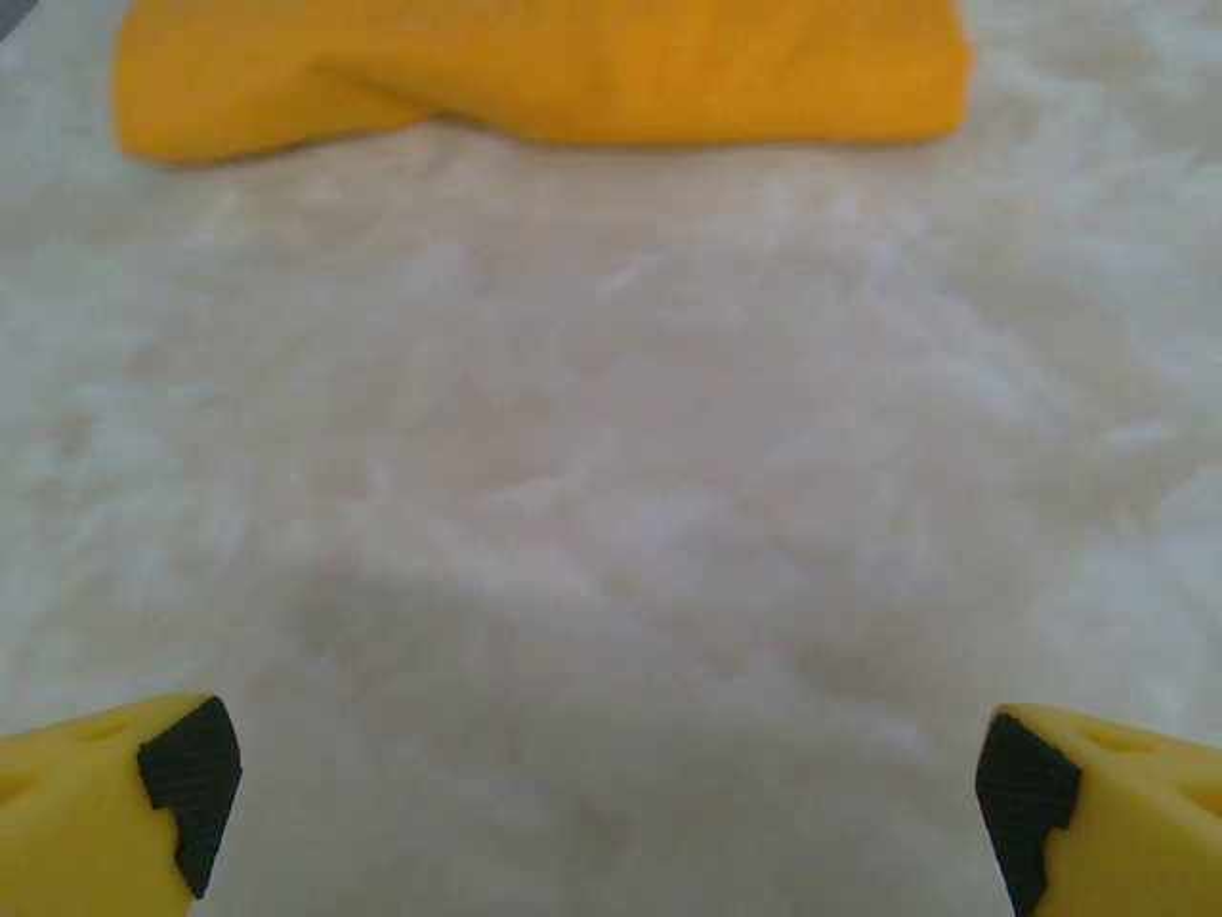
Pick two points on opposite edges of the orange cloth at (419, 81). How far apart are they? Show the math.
Physical size ≈ 21.8 cm
Edges: (113, 81), (967, 81)
Size in pixels = 967 - 113 = 854 px
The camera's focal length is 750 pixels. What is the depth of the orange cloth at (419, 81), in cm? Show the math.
Depth = focal length · physical size / size in pixels = 750 · 21.8 / 854 = 19.1 cm
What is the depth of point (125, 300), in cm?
19.3
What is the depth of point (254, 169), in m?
0.21
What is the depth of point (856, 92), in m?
0.19
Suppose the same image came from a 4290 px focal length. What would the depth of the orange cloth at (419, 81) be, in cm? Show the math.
Depth = focal length · physical size / size in pixels = 4290 · 21.8 / 854 = 109.5 cm
